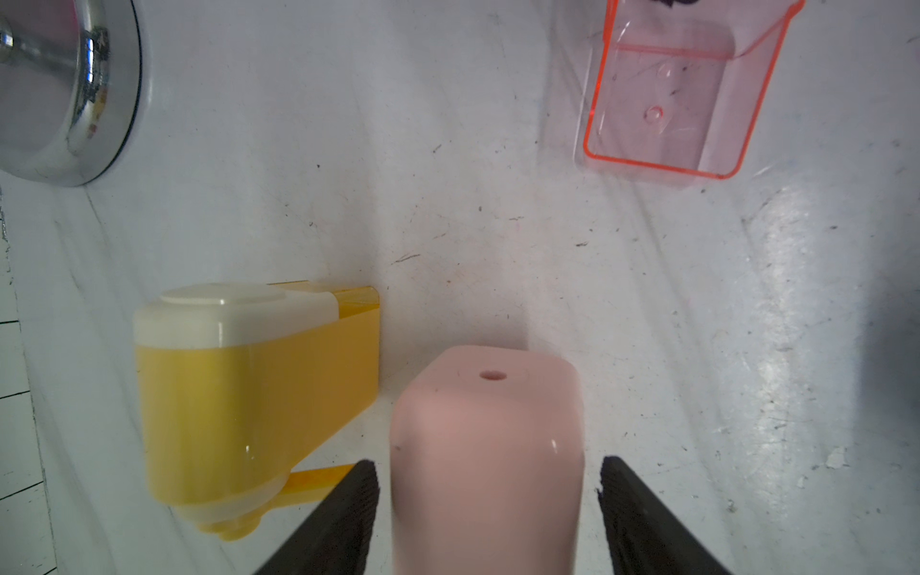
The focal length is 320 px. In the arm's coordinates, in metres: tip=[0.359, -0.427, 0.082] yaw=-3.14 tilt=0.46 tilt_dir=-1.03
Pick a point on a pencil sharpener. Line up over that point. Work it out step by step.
Pencil sharpener: pixel (485, 413)
Where the gripper would land: (469, 469)
Error right in the picture ~ 0.008 m
Error up in the picture ~ 0.024 m
Picture right, in the arm's axes = (cos(yaw), sin(yaw)) = (cos(-3.14), sin(-3.14)) = (-1.000, -0.002)
Picture up, in the arm's axes = (-sin(yaw), cos(yaw)) = (0.002, -1.000)
Move = error right * picture right + error up * picture up = 0.008 * (-1.000, -0.002) + 0.024 * (0.002, -1.000) = (-0.008, -0.024) m
Target = tip + move = (0.359, -0.427) + (-0.008, -0.024) = (0.351, -0.451) m
Distance to move = sqrt((-0.008)**2 + (-0.024)**2) = 0.025 m
Lined up before the move (within 0.02 m)? 0.025 >= 0.02, so no
